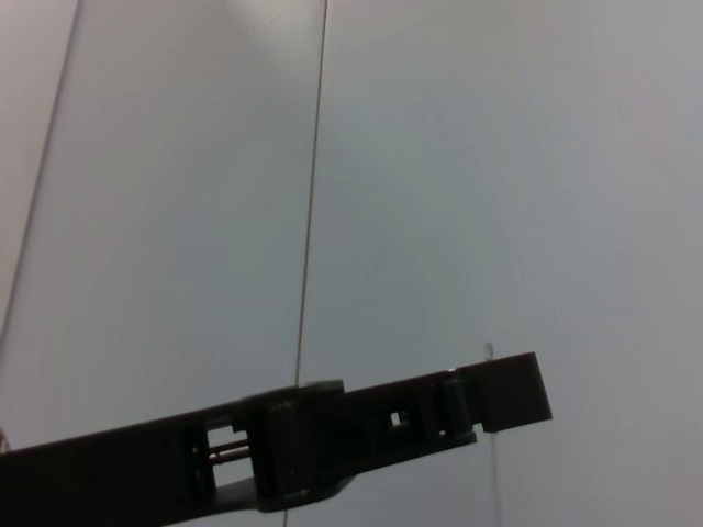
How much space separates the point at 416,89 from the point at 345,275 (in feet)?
0.579

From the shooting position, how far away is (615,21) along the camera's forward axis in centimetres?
51.9

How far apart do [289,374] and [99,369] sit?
0.742 ft

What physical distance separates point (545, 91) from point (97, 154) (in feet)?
1.649

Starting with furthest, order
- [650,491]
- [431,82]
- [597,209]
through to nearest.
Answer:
1. [431,82]
2. [597,209]
3. [650,491]

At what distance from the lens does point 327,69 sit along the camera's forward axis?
2.109ft

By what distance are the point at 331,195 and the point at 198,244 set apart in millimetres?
150

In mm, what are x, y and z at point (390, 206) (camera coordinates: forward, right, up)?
(563, 27, 49)

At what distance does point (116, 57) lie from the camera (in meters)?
0.802

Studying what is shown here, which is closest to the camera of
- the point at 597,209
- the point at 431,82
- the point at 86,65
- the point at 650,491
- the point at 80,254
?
the point at 650,491

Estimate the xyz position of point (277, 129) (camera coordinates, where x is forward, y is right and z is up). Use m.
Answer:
(0.650, -0.080, 0.133)

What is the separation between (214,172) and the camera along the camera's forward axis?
0.670 m

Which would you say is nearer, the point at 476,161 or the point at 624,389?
the point at 624,389

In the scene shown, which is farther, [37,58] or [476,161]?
[37,58]

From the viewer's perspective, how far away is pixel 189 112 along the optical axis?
71.4cm

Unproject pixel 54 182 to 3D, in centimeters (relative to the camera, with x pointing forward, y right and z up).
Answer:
(78.4, -35.5, 9.6)

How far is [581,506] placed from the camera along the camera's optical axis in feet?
1.412

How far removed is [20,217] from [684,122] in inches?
27.31

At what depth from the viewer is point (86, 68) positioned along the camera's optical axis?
823 mm

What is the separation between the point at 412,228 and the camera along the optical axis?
54.7 cm

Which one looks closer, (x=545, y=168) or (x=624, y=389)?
(x=624, y=389)

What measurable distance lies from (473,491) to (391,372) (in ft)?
0.346

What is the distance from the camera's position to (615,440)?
0.433 meters
